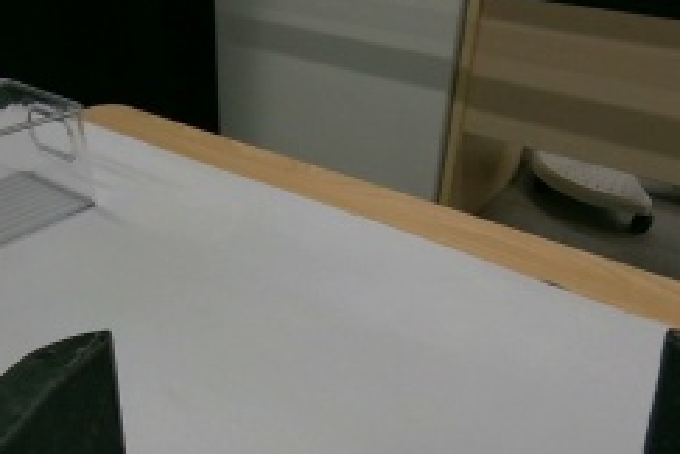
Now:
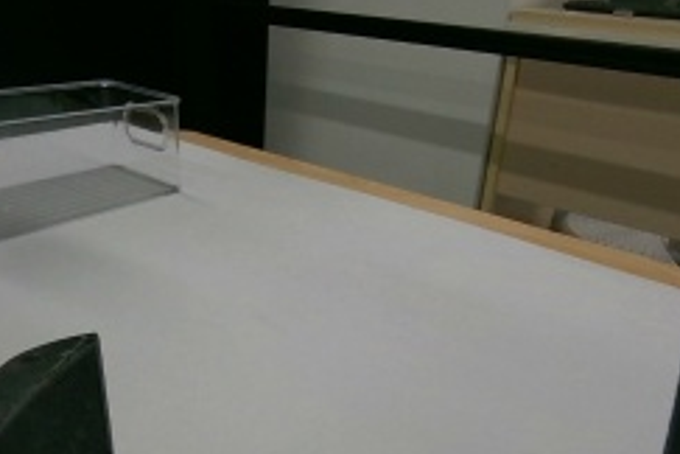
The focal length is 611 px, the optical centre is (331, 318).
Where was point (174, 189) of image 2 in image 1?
[90, 203]
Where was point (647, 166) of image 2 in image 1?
[618, 101]
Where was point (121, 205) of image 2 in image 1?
[27, 232]
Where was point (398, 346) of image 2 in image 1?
[318, 422]
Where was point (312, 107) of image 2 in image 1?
[266, 41]
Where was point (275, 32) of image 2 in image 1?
out of view
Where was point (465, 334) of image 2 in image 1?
[392, 400]
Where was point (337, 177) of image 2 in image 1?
[276, 164]
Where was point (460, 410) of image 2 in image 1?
out of view
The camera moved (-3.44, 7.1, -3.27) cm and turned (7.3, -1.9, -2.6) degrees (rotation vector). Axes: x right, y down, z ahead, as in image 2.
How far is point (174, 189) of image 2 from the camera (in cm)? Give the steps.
Same point in image 1: (90, 203)
Lens distortion: small
With the camera's turn undone = (90, 203) rotated by (-7.3, 1.9, 2.6) degrees = (120, 273)
Parallax in y = 273 - 189 = 84 px
Pixels from centre = 273 - 318 = -45 px
Depth = (focal length · move down - pixels from centre · move ahead) / parallax = (611 · 7.1 - (-45) · (-3.27)) / 84 = (4338.1 - 147.15) / 84 = 4190.95 / 84 = 49.9 cm
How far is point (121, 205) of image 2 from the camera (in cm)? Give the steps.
Same point in image 1: (27, 232)
Lens distortion: small
With the camera's turn undone = (27, 232) rotated by (-7.3, 1.9, 2.6) degrees = (57, 298)
Parallax in y = 298 - 205 = 93 px
Pixels from centre = 298 - 318 = -20 px
Depth = (focal length · move down - pixels from centre · move ahead) / parallax = (611 · 7.1 - (-20) · (-3.27)) / 93 = (4338.1 - 65.4) / 93 = 4272.7 / 93 = 45.9 cm
